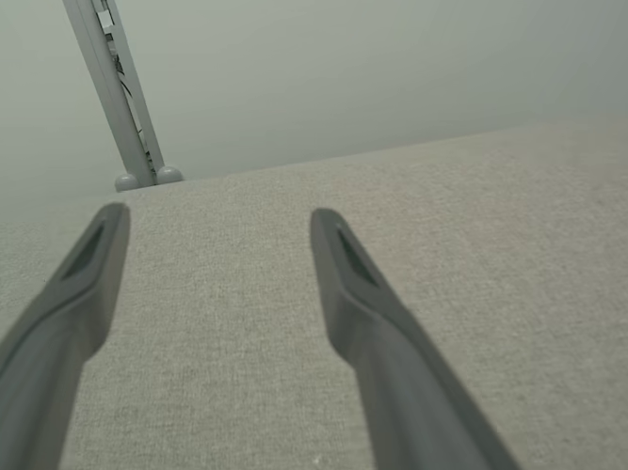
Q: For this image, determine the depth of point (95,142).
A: Roughly 64.7 centimeters from the viewpoint.
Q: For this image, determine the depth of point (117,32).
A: Roughly 56.2 centimeters from the viewpoint.
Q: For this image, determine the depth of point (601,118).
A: Roughly 44.2 centimeters from the viewpoint.
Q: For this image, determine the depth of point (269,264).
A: Roughly 29.4 centimeters from the viewpoint.
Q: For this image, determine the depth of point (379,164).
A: Roughly 40.3 centimeters from the viewpoint.
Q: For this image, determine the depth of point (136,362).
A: Roughly 23.8 centimeters from the viewpoint.
